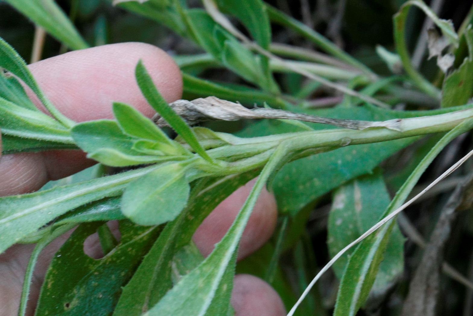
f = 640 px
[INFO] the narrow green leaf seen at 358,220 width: 15 mm
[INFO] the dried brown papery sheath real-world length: 41 mm
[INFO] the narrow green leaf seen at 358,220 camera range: 134 mm
